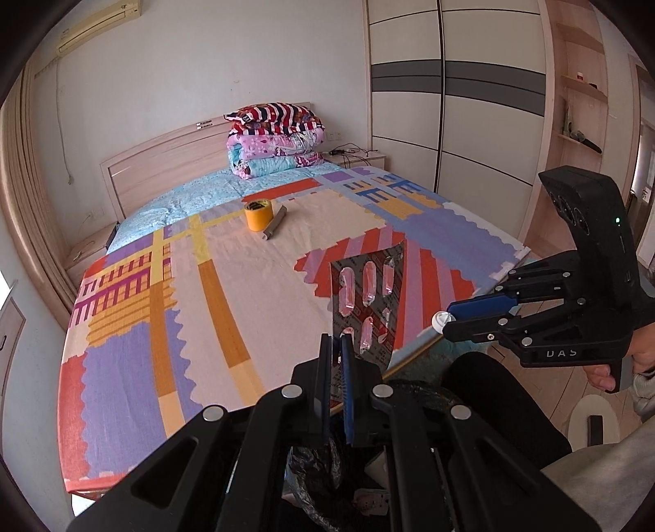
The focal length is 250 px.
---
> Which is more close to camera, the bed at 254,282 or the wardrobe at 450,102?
The bed
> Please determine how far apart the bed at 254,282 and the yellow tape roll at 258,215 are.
Approx. 134 millimeters
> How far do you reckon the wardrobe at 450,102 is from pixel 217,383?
Approx. 2105 millimeters
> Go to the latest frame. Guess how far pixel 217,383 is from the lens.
Approx. 208 millimeters
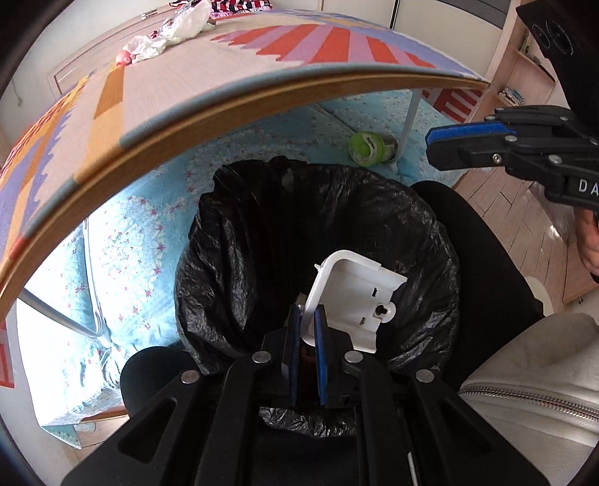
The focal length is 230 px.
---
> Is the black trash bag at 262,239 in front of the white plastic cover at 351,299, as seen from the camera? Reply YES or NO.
NO
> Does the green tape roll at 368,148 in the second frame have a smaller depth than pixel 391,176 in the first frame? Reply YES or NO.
YES
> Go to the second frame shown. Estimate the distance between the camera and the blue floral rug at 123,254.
Approx. 310 millimeters
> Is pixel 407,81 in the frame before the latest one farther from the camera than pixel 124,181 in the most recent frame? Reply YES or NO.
YES
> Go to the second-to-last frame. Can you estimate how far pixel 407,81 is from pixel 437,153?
Approx. 704 millimeters
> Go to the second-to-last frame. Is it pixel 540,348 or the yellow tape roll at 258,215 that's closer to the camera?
Pixel 540,348
